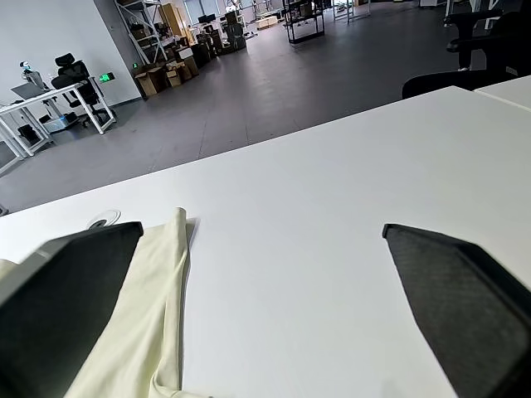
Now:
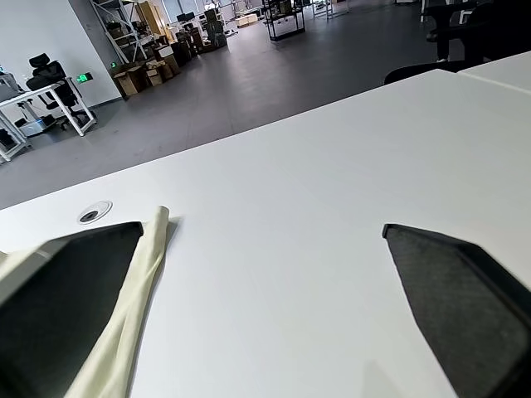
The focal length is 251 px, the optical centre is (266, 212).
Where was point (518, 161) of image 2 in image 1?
[529, 194]
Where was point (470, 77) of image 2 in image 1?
[484, 96]
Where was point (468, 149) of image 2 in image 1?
[477, 178]
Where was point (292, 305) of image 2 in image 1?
[281, 338]
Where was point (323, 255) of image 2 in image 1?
[317, 286]
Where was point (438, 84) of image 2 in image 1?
[451, 102]
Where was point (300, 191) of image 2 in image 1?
[301, 213]
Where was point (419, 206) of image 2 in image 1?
hidden
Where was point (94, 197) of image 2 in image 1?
[104, 205]
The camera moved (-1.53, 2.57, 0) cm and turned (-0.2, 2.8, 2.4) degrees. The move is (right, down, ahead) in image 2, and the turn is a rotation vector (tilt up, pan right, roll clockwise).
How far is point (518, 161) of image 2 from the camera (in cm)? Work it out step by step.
Match in image 1: (529, 194)
Lens distortion: small
With the camera's turn undone = (529, 194) rotated by (0.2, -2.8, -2.4) degrees = (504, 184)
Parallax in y = 184 − 161 = 23 px
Pixels from centre = 184 − 212 = -28 px
Depth = (focal length × move down − pixels from centre × move ahead) ÷ parallax = (251 × 2.57 − (-28) × 0) ÷ 23 = (645.07 − 0) ÷ 23 = 645.07 ÷ 23 = 28.0 cm
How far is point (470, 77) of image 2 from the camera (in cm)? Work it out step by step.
Match in image 1: (484, 96)
Lens distortion: small
With the camera's turn undone = (484, 96) rotated by (0.2, -2.8, -2.4) degrees = (459, 91)
Parallax in y = 91 − 77 = 14 px
Pixels from centre = 91 − 212 = -121 px
Depth = (focal length × move down − pixels from centre × move ahead) ÷ parallax = (251 × 2.57 − (-121) × 0) ÷ 14 = (645.07 − 0) ÷ 14 = 645.07 ÷ 14 = 46.1 cm
